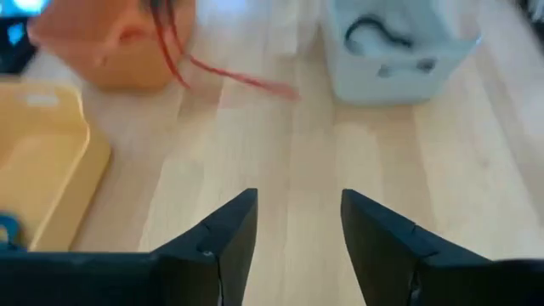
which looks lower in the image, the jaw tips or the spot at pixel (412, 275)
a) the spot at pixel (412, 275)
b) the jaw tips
a) the spot at pixel (412, 275)

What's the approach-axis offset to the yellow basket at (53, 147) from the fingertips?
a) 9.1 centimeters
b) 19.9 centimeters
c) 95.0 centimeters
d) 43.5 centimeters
b) 19.9 centimeters

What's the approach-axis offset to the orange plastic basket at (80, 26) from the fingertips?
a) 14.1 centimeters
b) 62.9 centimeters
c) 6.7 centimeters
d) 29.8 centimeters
d) 29.8 centimeters

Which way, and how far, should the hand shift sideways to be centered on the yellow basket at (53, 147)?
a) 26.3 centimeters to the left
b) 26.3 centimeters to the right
a) 26.3 centimeters to the left

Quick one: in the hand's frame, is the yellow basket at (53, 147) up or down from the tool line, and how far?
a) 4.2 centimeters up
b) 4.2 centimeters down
b) 4.2 centimeters down

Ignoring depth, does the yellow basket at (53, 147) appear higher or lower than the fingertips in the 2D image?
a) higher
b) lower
a) higher

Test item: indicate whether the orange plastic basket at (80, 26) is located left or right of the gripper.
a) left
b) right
a) left

